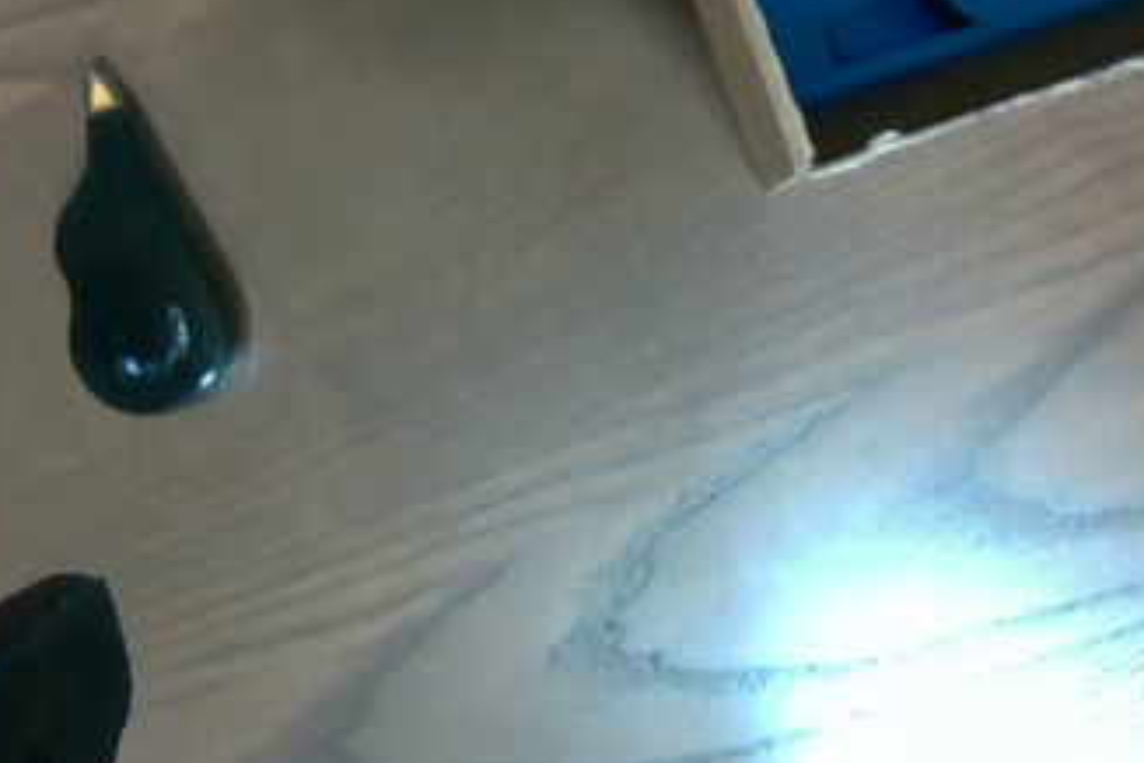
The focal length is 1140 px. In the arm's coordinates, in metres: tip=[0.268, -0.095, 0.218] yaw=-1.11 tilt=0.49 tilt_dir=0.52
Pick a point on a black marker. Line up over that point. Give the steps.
Black marker: pixel (155, 330)
Where the gripper would land: (657, 386)
Gap right in the picture: about -0.136 m
Gap up in the picture: about 0.015 m
Picture right, in the arm's axes = (cos(yaw), sin(yaw)) = (cos(-1.11), sin(-1.11)) = (0.445, -0.896)
Picture up, in the arm's axes = (-sin(yaw), cos(yaw)) = (0.896, 0.445)
Move = gap right * picture right + gap up * picture up = -0.136 * (0.445, -0.896) + 0.015 * (0.896, 0.445) = (-0.047, 0.129) m
Target = tip + move = (0.268, -0.095) + (-0.047, 0.129) = (0.221, 0.034) m
Distance to move = sqrt((-0.047)^2 + 0.129^2) = 0.137 m
Already lined up (within 0.02 m)? 0.137 >= 0.02, so no
